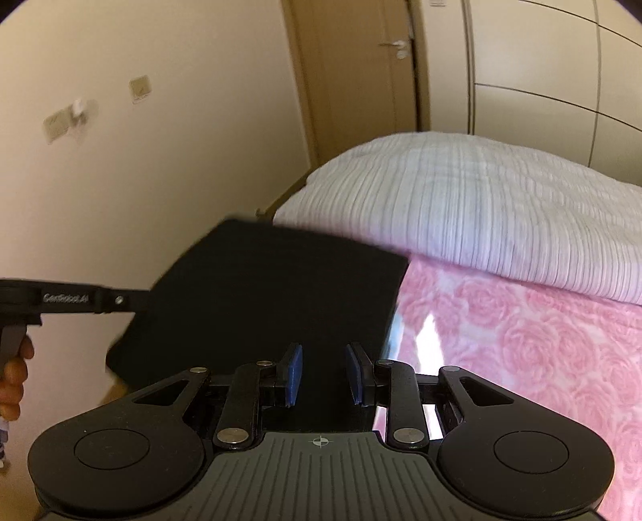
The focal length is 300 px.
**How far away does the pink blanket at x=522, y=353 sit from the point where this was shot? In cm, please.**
It's roughly 44.2 centimeters from the lens.

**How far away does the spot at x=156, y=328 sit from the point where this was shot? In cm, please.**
It's roughly 25.1 centimeters from the lens.

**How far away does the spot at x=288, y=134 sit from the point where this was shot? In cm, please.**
It's roughly 198.4 centimeters from the lens.

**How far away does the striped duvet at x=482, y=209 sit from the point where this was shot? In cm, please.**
It's roughly 55.6 centimeters from the lens.

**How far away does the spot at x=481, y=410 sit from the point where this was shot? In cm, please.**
It's roughly 6.1 centimeters from the lens.

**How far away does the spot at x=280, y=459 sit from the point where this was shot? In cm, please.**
It's roughly 5.0 centimeters from the lens.

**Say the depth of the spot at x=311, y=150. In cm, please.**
The depth is 225.4 centimeters.

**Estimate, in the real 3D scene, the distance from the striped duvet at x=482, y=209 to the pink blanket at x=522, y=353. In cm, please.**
approx 30.5 centimeters

